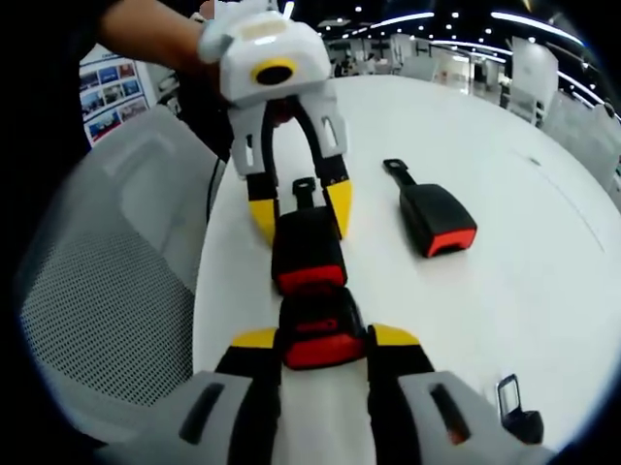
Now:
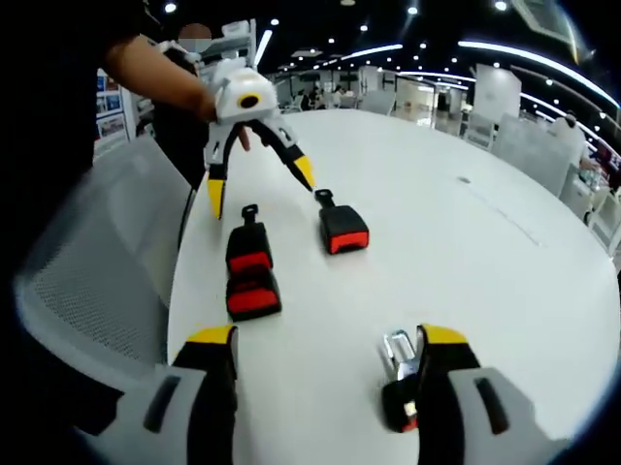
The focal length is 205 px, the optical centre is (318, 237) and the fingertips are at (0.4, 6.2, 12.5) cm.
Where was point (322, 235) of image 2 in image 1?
[408, 227]
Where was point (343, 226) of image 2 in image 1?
[446, 220]
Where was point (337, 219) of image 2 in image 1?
[434, 209]
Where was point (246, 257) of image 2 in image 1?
[309, 270]
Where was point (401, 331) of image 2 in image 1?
[513, 376]
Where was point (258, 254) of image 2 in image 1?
[329, 266]
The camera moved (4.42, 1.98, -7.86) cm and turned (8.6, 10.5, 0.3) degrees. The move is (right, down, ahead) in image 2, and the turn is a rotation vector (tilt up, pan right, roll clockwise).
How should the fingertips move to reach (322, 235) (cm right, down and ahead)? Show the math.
In image 1: (408, 227)
Lens distortion: too large to triangulate
Depth by eye ≈ 26.3 cm
Right of the camera = (x − centre x) × depth ÷ focal length = (322 − 318) × 26.3 ÷ 205 = 0.5 cm
Down from the camera = (y − centre y) × depth ÷ focal length = (235 − 237) × 26.3 ÷ 205 = -0.3 cm
Offset = (right, down, depth) − fingertips = (0.5, -0.3, 26.3) − (0.4, 6.2, 12.5) = (0.1, -6.5, 13.8) cm
Would the fingertips close on that exact spot? no
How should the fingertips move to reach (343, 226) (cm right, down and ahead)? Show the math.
In image 1: (446, 220)
Lens distortion: too large to triangulate
Depth by eye ≈ 23.1 cm
Right of the camera = (x − centre x) × depth ÷ focal length = (343 − 318) × 23.1 ÷ 205 = 2.8 cm
Down from the camera = (y − centre y) × depth ÷ focal length = (226 − 237) × 23.1 ÷ 205 = -1.2 cm
Offset = (right, down, depth) − fingertips = (2.8, -1.2, 23.1) − (0.4, 6.2, 12.5) = (2.4, -7.4, 10.6) cm
Would the fingertips close on that exact spot? no
